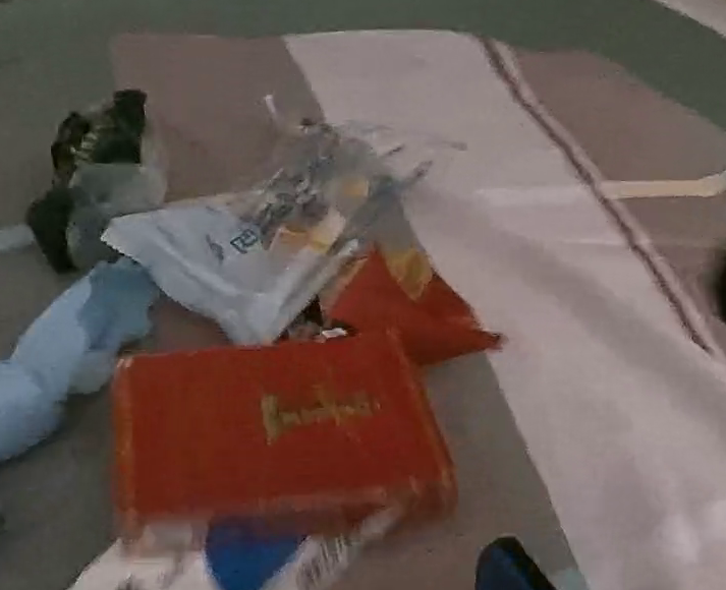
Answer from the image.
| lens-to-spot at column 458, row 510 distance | 7.8in |
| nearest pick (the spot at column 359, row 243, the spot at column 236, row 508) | The spot at column 236, row 508 |
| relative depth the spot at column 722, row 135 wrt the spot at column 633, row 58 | -5.0in |
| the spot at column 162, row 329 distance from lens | 9.0in |
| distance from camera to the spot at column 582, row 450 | 8.8in |
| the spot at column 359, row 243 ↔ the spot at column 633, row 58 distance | 18.3in |
